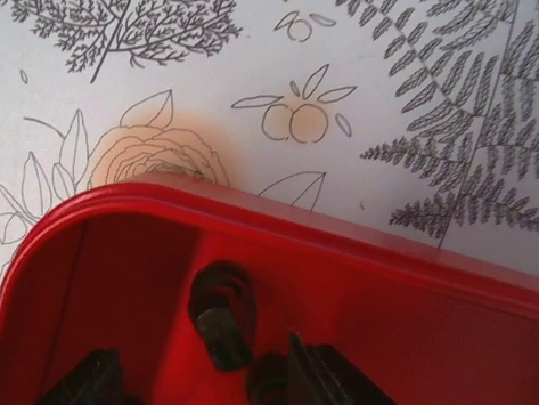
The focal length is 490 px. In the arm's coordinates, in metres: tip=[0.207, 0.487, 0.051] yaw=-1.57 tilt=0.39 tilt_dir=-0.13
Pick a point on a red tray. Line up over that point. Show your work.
Red tray: pixel (535, 370)
Spot straight below the gripper: (214, 355)
Gap right in the picture ≈ 0.089 m
Gap up in the picture ≈ -0.017 m
Picture right, in the arm's axes = (cos(yaw), sin(yaw)) = (cos(-1.57), sin(-1.57)) = (0.001, -1.000)
Picture up, in the arm's axes = (-sin(yaw), cos(yaw)) = (1.000, 0.001)
Move = gap right * picture right + gap up * picture up = 0.089 * (0.001, -1.000) + (-0.017) * (1.000, 0.001) = (-0.017, -0.089) m
New position = tip + move = (0.207, 0.487) + (-0.017, -0.089) = (0.190, 0.398) m
Length of the move = sqrt((-0.017)^2 + (-0.089)^2) = 0.091 m
Lined up to begin with (within 0.02 m)? 0.091 >= 0.02, so no
